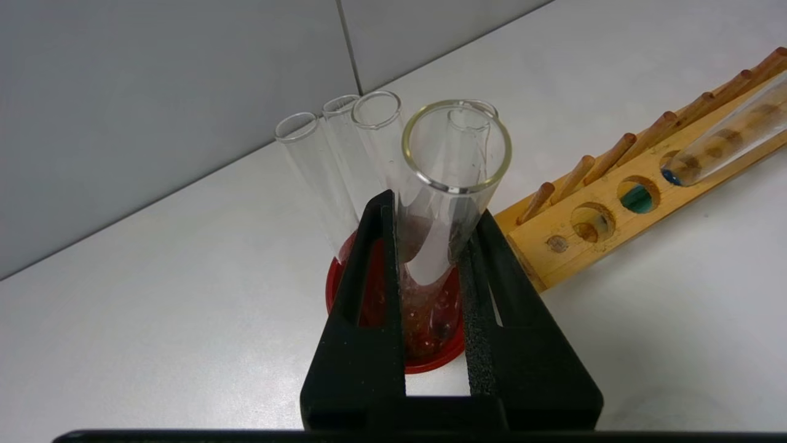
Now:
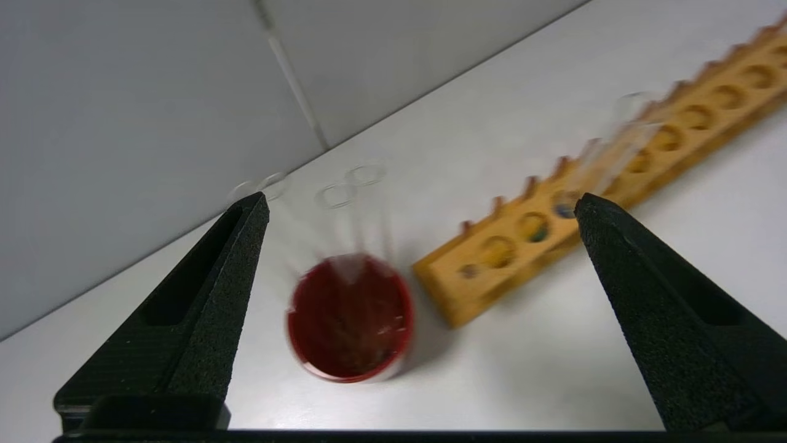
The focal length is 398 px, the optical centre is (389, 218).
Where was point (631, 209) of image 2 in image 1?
[718, 184]
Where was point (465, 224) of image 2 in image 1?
[547, 185]
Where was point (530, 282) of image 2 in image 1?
[599, 261]
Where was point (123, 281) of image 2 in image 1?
[121, 234]
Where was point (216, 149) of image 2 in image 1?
[237, 81]
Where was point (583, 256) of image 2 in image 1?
[661, 235]
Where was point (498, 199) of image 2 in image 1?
[585, 159]
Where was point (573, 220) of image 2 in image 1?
[690, 188]
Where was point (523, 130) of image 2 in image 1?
[593, 85]
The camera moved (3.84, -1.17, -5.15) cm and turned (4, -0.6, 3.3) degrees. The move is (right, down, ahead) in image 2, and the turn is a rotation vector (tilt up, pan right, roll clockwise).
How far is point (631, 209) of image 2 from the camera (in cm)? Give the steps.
Match in image 1: (718, 184)
Lens distortion: small
Without the rotation = (718, 184) rotated by (-4, 0.6, -3.3) degrees = (722, 193)
Shift in x = 722 − 631 = 91 px
Pixels from centre = 722 − 389 = 333 px
Depth = (focal length × move right − pixels from centre × move ahead) ÷ shift = (398 × 3.84 − 333 × (-5.15)) ÷ 91 = (1528.32 − (-1714.95)) ÷ 91 = 3243.27 ÷ 91 = 35.6 cm
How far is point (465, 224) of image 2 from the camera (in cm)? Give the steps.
Match in image 1: (547, 185)
Lens distortion: small
Without the rotation = (547, 185) rotated by (-4, 0.6, -3.3) degrees = (550, 204)
Shift in x = 550 − 465 = 85 px
Pixels from centre = 550 − 389 = 161 px
Depth = (focal length × move right − pixels from centre × move ahead) ÷ shift = (398 × 3.84 − 161 × (-5.15)) ÷ 85 = (1528.32 − (-829.15)) ÷ 85 = 2357.47 ÷ 85 = 27.7 cm
